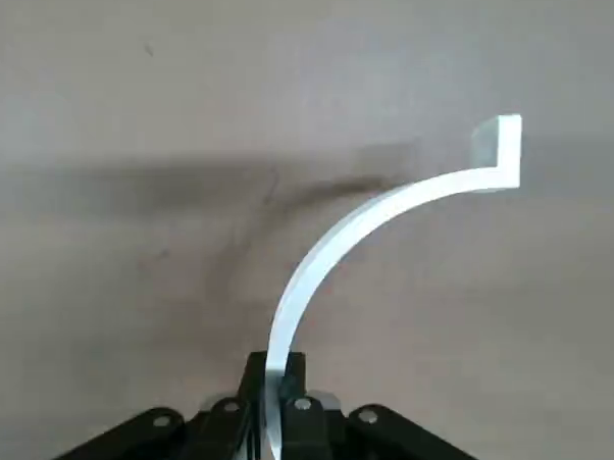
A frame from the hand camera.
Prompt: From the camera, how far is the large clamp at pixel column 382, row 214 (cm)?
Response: 12.7 centimetres

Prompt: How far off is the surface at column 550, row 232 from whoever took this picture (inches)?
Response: 10.0 inches

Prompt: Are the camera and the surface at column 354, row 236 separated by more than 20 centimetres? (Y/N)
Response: N

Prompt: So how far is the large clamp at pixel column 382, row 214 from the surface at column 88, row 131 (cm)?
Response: 19.7 centimetres

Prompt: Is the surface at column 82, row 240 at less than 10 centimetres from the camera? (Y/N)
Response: N

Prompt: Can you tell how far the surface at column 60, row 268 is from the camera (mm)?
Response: 252 millimetres

